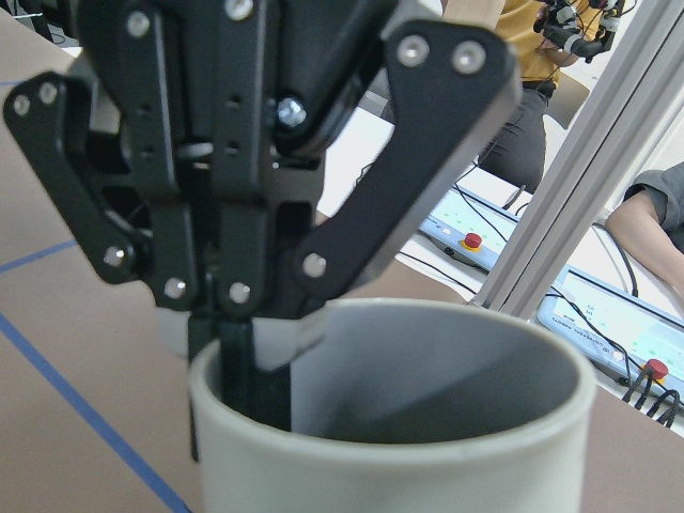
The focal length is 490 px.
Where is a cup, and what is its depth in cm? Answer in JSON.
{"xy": [433, 406], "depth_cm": 16.7}
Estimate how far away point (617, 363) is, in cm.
72.2
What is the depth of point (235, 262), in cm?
11.5
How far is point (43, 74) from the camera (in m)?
0.123
